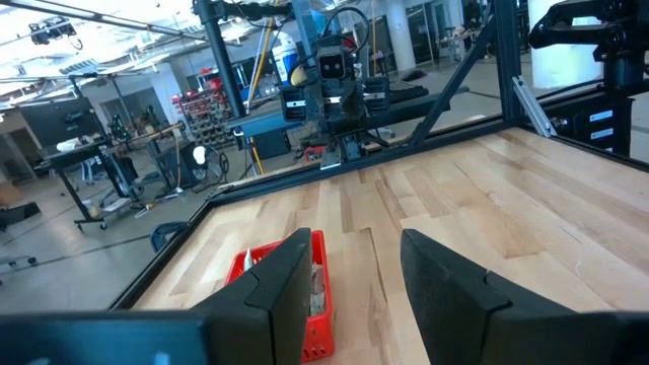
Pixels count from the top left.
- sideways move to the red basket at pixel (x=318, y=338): Left by 1.8 cm
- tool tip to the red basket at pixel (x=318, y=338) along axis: 12.8 cm
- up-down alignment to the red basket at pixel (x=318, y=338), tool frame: Down by 16.8 cm
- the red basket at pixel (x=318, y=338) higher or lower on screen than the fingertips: Lower
